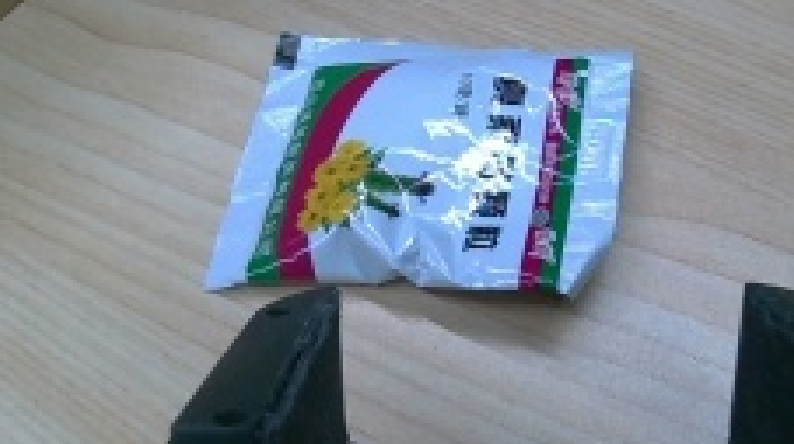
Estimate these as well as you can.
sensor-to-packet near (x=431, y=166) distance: 15.4 cm
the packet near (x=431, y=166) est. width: 8.0 cm
